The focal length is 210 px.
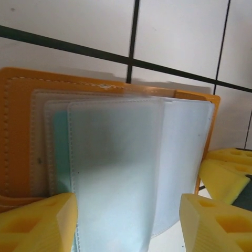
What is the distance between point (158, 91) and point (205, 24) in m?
0.071

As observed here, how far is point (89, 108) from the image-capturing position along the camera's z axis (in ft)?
0.293

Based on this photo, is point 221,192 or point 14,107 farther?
point 221,192

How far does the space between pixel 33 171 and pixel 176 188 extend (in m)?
0.100

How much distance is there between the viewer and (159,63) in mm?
130

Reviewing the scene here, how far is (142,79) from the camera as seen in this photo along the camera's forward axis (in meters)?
0.123

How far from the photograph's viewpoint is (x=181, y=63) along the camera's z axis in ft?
0.473

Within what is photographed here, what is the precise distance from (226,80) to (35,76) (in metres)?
0.171

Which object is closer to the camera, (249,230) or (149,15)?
(249,230)

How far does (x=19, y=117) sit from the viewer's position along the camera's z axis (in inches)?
3.12

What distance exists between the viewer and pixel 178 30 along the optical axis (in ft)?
0.447

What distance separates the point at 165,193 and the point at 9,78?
0.112 metres

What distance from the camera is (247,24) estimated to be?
19.8 centimetres

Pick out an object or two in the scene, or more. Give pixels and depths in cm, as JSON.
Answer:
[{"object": "teal card", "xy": [59, 153], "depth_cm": 8.6}, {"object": "card holder", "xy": [13, 136], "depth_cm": 7.9}]

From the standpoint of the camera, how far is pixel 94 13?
97 mm

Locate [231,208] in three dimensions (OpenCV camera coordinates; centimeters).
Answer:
(3.8, 3.0, 7.4)

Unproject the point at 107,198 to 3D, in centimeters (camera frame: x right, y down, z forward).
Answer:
(-0.9, 3.6, 10.3)

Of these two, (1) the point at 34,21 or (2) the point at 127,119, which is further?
(2) the point at 127,119
